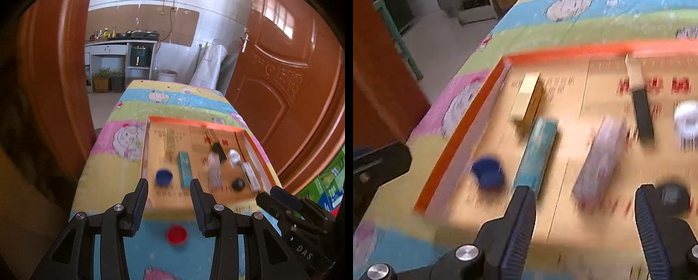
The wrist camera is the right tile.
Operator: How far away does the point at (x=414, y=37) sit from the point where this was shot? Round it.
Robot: The estimated depth of the point at (x=414, y=37) from the camera is 235 centimetres.
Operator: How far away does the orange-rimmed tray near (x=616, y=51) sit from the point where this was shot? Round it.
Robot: The estimated depth of the orange-rimmed tray near (x=616, y=51) from the camera is 32 centimetres.
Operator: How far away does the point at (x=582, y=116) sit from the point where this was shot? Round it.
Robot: The estimated depth of the point at (x=582, y=116) from the camera is 29 centimetres.
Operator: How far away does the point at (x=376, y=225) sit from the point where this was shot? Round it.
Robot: The estimated depth of the point at (x=376, y=225) from the camera is 30 centimetres.
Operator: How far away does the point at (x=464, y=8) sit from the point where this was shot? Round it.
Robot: The estimated depth of the point at (x=464, y=8) from the camera is 205 centimetres.
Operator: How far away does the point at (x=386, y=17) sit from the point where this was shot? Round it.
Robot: The estimated depth of the point at (x=386, y=17) from the camera is 144 centimetres.
